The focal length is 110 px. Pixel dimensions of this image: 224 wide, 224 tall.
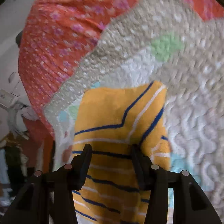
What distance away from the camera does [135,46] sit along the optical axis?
0.221 metres

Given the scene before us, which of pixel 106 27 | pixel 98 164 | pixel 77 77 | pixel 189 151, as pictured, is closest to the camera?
pixel 189 151

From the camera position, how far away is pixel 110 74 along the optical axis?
11.86 inches

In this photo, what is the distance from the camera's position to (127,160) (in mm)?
111

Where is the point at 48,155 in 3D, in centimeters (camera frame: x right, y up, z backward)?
(-106.6, -71.1, -143.2)

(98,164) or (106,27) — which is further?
(106,27)

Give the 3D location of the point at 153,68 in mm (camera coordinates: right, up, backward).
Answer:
(94, 98, -211)

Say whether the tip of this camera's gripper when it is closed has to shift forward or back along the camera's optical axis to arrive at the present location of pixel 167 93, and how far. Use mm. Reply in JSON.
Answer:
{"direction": "forward", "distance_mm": 35}

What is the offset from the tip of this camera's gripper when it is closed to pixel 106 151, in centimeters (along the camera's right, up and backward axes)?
(-0.8, -0.7, -0.3)

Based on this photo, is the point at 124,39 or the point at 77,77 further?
the point at 77,77

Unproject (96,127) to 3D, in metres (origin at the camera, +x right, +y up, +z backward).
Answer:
(-0.025, -0.024, -0.169)

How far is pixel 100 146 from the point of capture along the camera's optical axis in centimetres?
14.0

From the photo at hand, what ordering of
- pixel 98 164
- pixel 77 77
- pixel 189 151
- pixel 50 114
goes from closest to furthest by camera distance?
pixel 189 151 → pixel 98 164 → pixel 77 77 → pixel 50 114

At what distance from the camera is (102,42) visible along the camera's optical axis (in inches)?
9.28

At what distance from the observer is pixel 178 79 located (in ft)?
0.500

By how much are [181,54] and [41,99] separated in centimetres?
68.7

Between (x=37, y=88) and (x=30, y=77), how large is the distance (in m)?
0.093

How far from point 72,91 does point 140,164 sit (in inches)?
15.21

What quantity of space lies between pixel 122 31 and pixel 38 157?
234.7 cm

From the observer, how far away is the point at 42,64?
0.368m

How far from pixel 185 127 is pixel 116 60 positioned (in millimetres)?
242

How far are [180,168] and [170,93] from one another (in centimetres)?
11.8

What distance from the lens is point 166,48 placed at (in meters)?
0.179

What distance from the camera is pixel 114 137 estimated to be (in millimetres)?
135

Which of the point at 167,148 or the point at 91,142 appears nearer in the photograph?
the point at 167,148

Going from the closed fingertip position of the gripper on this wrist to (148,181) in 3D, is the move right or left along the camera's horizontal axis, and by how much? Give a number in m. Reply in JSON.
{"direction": "right", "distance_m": 0.027}

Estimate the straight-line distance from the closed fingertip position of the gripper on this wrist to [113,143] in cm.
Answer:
0.5
